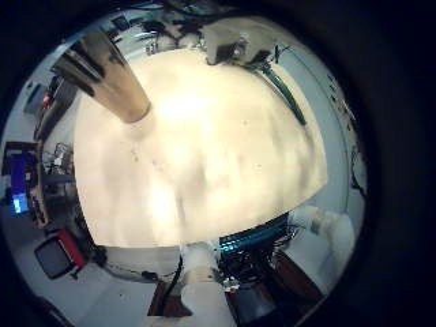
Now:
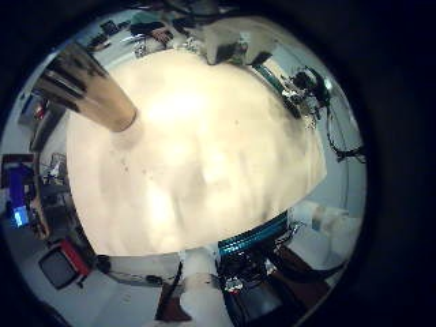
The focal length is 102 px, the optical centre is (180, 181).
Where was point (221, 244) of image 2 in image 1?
[222, 241]
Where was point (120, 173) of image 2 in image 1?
[129, 164]
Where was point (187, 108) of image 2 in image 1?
[197, 106]
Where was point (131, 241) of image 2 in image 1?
[133, 232]
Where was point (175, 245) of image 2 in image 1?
[176, 239]
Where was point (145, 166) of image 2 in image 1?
[154, 158]
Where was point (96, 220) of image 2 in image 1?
[99, 209]
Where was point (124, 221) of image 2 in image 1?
[128, 211]
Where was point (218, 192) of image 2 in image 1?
[222, 189]
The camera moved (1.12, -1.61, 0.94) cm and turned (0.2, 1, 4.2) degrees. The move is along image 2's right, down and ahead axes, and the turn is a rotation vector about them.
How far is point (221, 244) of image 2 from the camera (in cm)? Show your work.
In image 1: (222, 241)
Lens distortion: too large to triangulate
Depth by eye ≈ 30.6 cm
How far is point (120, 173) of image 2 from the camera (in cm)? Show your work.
In image 1: (129, 164)
Lens distortion: too large to triangulate
Depth by eye ≈ 26.3 cm
